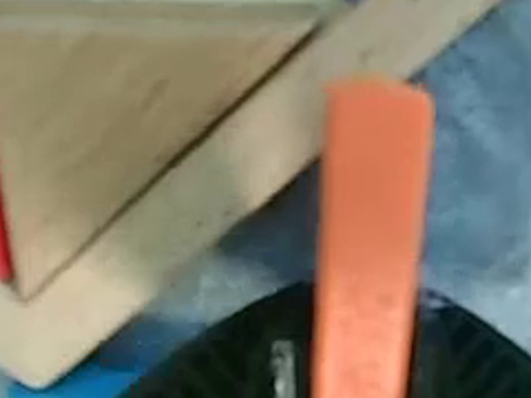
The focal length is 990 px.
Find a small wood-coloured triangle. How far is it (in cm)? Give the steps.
Location: (129, 105)
Edges: (23, 0), (173, 157)
Span in the image = sqrt((173 - 23)**2 + (157 - 0)**2) = 217 px
Real span ~ 2.2 cm
Depth = focal length * real span / span in the image = 990 * 2.2 / 217 = 10.0 cm
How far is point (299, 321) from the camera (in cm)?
11.5
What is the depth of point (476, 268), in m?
0.122
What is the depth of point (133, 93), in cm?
10.4
